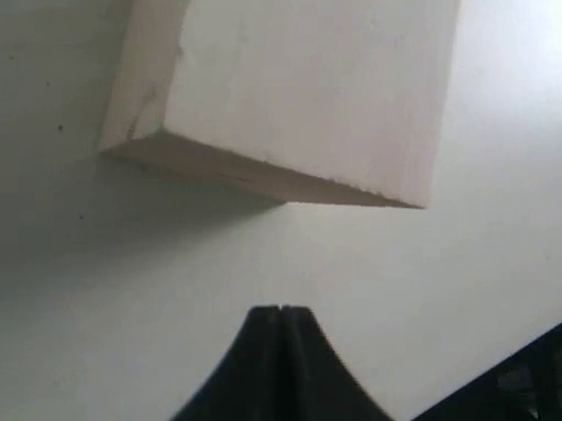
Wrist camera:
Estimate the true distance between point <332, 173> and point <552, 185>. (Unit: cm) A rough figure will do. Somewhere around 21cm.
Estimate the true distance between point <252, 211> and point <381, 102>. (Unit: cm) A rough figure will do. Somewhere around 9cm.
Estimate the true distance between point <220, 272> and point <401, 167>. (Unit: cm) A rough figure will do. Somewhere around 9cm.
